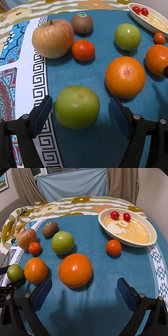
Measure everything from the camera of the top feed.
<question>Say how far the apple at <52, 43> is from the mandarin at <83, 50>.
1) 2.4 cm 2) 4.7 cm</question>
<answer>2) 4.7 cm</answer>
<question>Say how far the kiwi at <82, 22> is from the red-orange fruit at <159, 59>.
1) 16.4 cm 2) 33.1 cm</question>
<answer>1) 16.4 cm</answer>
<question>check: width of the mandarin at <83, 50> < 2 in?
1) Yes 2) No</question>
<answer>1) Yes</answer>
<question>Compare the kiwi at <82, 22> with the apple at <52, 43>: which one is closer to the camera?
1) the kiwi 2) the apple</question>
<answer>2) the apple</answer>
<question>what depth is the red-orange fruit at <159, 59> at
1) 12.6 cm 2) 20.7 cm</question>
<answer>1) 12.6 cm</answer>
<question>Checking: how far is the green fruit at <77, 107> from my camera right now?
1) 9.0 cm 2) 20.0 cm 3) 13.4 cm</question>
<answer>1) 9.0 cm</answer>
